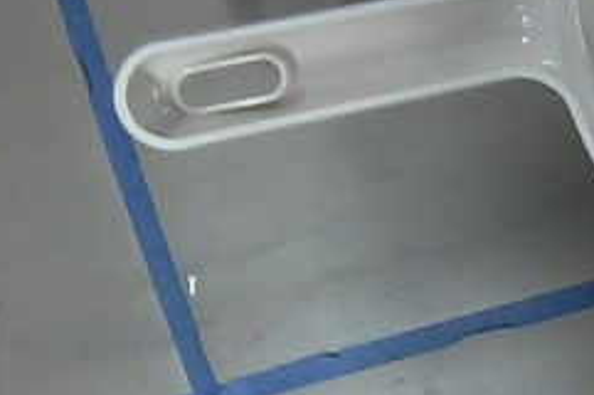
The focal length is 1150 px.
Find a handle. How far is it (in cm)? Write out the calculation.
Position in the image: (210, 87)
Opposite edges: (325, 14), (343, 113)
Apparent size = sqrt((343 - 325)**2 + (113 - 14)**2) = 101 px
Real size ~ 2.9 cm
Depth = focal length * real size / apparent size = 1150 * 2.9 / 101 = 33.0 cm
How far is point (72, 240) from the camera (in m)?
0.427
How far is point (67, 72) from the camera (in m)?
0.416
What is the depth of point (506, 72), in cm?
36.5
